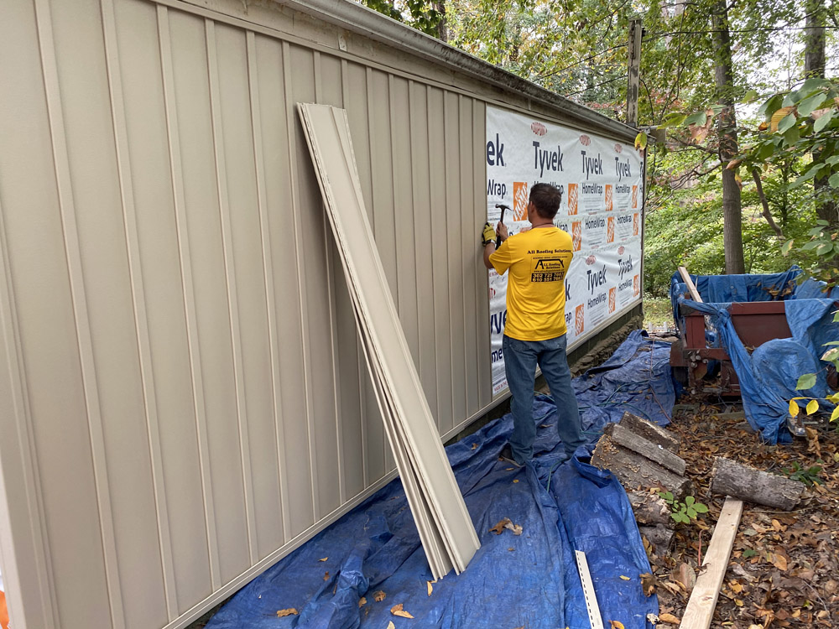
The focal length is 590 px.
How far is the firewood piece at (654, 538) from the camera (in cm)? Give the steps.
Opposite edges: (639, 531), (674, 531)
Real size ≈ 18.8 cm
Apparent size = 674 − 639 = 35 px
Distance from the camera = focal length × real size ÷ apparent size = 590 × 18.8 ÷ 35 = 316.9 cm
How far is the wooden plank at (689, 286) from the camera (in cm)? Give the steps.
Opposite edges: (680, 265), (698, 302)
Real size ≈ 44.1 cm
Apparent size = √((698 − 680)² + (302 − 265)²) = 41 px
Distance from the camera = focal length × real size ÷ apparent size = 590 × 44.1 ÷ 41 = 634.6 cm
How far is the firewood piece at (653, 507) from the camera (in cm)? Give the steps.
Opposite edges: (627, 493), (671, 527)
Real size ≈ 30.9 cm
Apparent size = √((671 − 627)² + (527 − 493)²) = 56 px
Distance from the camera = focal length × real size ÷ apparent size = 590 × 30.9 ÷ 56 = 325.6 cm
